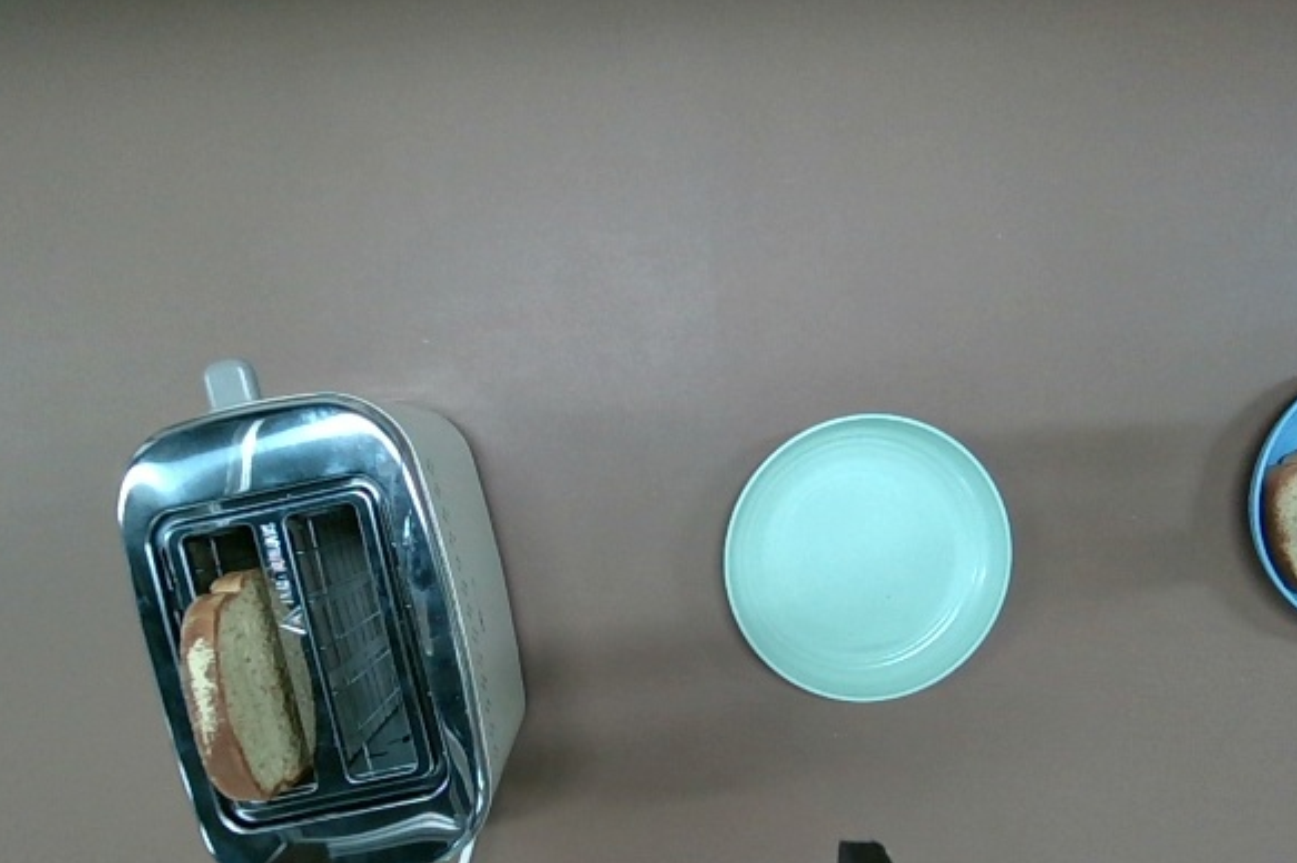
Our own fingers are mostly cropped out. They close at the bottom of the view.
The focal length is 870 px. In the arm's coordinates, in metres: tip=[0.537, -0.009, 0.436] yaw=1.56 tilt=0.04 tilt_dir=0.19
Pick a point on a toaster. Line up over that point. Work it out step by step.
Toaster: at (345, 497)
Where the gripper would land: (621, 540)
Gap right in the picture ≈ -0.130 m
Gap up in the picture ≈ 0.050 m
Picture right, in the arm's axes = (cos(yaw), sin(yaw)) = (cos(1.56), sin(1.56)) = (0.011, 1.000)
Picture up, in the arm's axes = (-sin(yaw), cos(yaw)) = (-1.000, 0.011)
Move = gap right * picture right + gap up * picture up = -0.130 * (0.011, 1.000) + 0.050 * (-1.000, 0.011) = (-0.051, -0.129) m
New position = tip + move = (0.537, -0.009) + (-0.051, -0.129) = (0.486, -0.138) m
Distance to move = sqrt((-0.051)^2 + (-0.129)^2) = 0.139 m
Lined up to begin with (within 0.02 m)? 0.139 >= 0.02, so no
